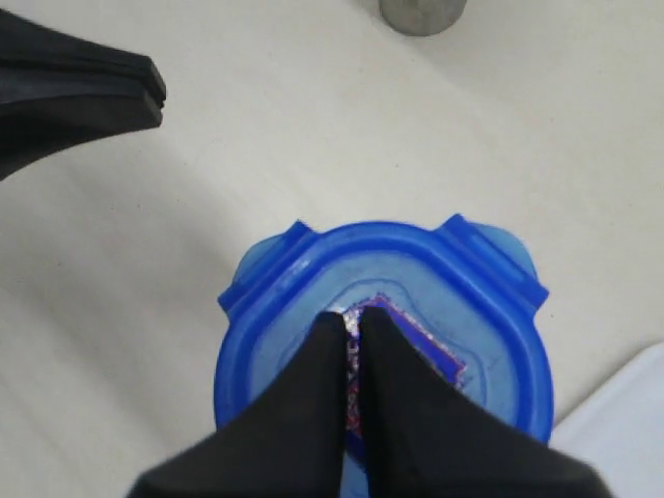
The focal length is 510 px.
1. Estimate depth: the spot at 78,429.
315 millimetres
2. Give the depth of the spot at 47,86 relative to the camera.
144 millimetres
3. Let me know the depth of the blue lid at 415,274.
149 millimetres
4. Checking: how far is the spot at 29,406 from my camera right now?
321 millimetres
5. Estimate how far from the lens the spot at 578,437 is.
290 millimetres
